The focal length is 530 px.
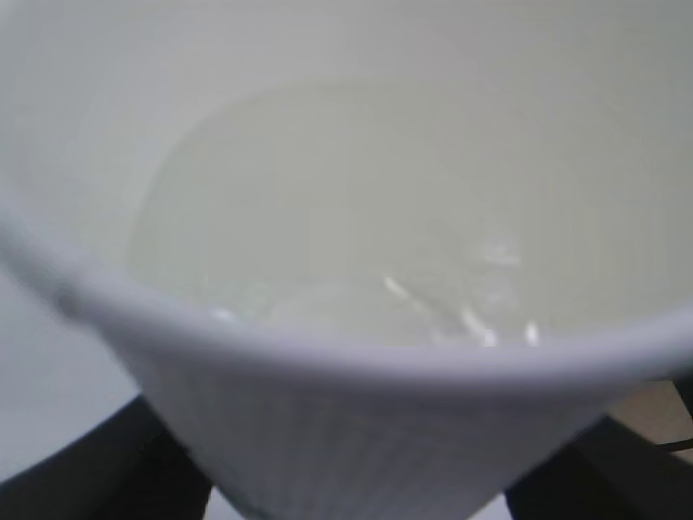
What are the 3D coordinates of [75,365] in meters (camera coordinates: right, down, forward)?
(-0.156, 0.071, 0.310)

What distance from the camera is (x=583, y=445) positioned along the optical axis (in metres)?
0.08

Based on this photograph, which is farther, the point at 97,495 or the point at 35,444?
the point at 35,444

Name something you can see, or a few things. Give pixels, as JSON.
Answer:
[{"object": "cup", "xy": [358, 434]}, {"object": "water", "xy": [358, 216]}]

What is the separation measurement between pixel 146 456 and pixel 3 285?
0.33 m

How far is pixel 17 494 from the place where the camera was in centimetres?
6.6

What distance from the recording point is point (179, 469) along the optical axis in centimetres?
8.8

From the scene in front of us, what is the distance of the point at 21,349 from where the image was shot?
315mm

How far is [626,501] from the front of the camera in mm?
63

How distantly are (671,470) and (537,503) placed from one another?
0.03m

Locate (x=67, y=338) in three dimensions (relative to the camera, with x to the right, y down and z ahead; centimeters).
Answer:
(-16.7, 5.8, 32.2)

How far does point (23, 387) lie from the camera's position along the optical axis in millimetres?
298

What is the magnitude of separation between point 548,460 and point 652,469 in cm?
1.6

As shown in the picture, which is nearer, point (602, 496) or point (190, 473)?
point (602, 496)

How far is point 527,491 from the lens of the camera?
93mm

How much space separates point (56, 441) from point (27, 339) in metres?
0.07

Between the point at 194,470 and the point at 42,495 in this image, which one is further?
the point at 194,470

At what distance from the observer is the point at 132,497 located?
0.07 metres
